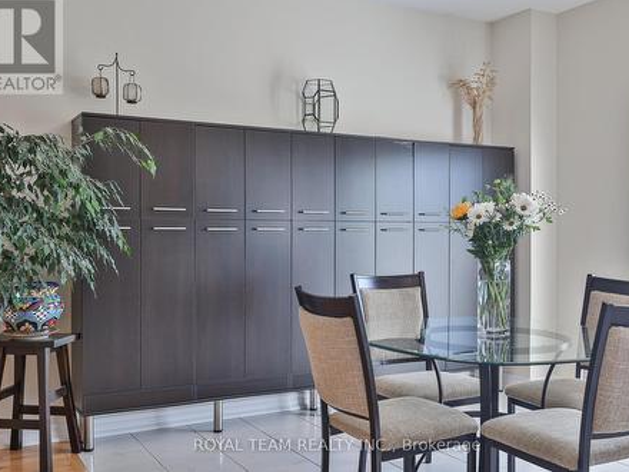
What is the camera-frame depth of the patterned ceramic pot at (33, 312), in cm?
345.7
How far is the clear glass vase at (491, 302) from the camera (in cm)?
313.9
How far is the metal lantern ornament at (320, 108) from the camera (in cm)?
472.7
